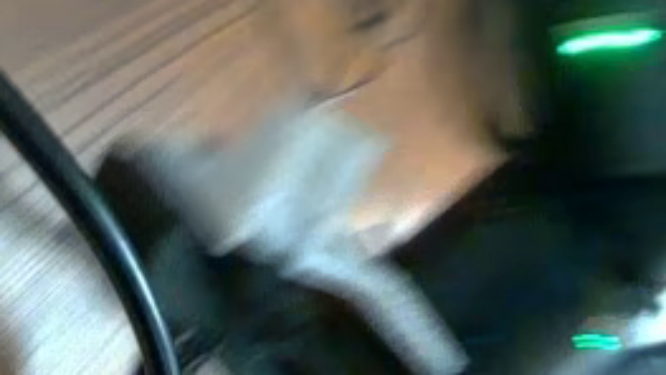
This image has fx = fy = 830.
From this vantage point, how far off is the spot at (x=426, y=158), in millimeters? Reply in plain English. Maybe 724 millimetres.
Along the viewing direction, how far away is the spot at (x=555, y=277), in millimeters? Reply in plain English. It's 206 millimetres away.
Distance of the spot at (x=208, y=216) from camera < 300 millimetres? yes
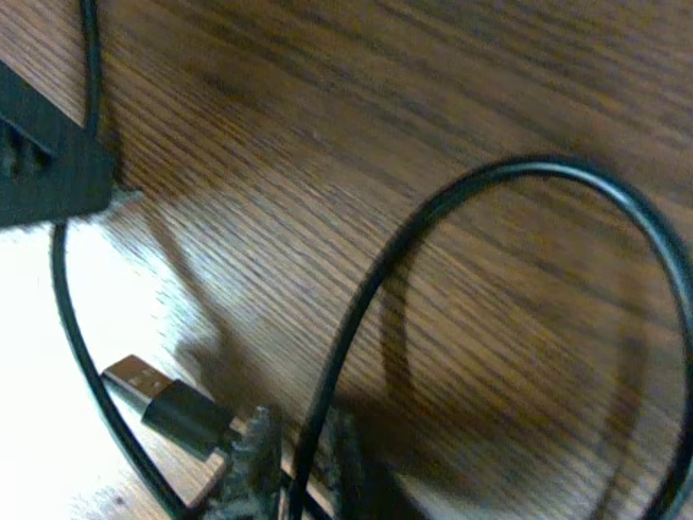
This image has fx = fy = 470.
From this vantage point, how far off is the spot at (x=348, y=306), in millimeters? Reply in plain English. Maybe 95 millimetres.
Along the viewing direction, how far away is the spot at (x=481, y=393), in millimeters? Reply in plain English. It's 89 millimetres away.
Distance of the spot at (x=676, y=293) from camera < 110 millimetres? yes
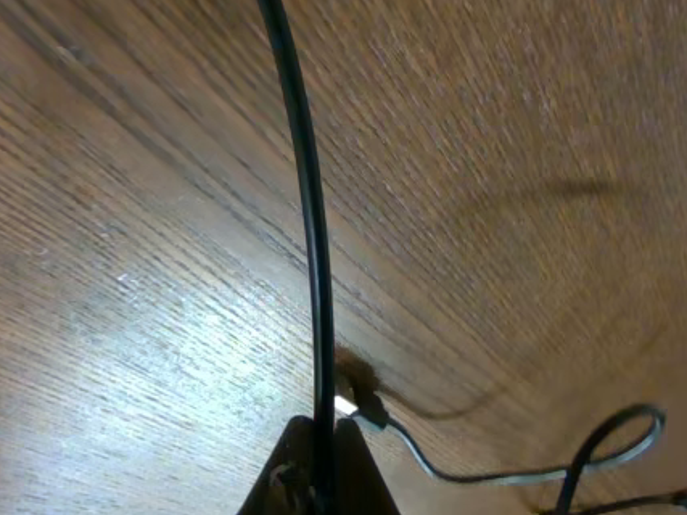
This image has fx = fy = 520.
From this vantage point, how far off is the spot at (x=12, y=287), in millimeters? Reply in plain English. Maybe 123 millimetres.
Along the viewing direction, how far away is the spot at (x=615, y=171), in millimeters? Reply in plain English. It's 159 millimetres away.
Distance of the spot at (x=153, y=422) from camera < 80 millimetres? no
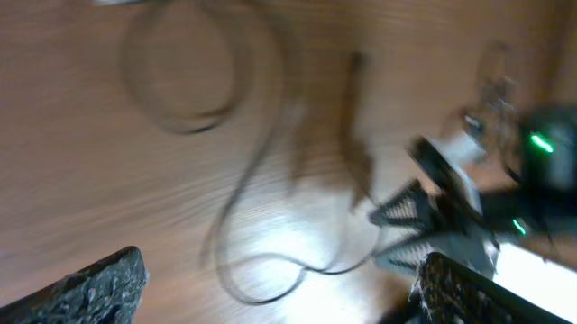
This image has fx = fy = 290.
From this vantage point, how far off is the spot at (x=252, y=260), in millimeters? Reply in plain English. Maybe 311 millimetres.
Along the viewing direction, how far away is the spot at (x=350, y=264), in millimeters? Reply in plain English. It's 416 millimetres away.
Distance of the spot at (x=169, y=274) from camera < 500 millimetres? yes
